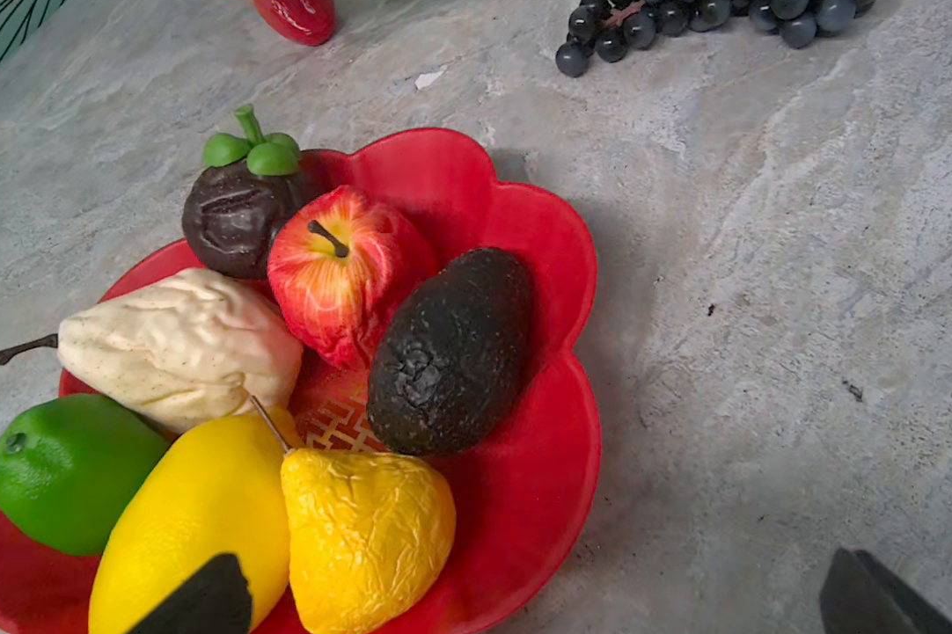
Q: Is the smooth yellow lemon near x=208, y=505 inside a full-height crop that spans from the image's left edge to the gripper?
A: yes
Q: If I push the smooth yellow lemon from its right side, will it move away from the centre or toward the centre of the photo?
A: away from the centre
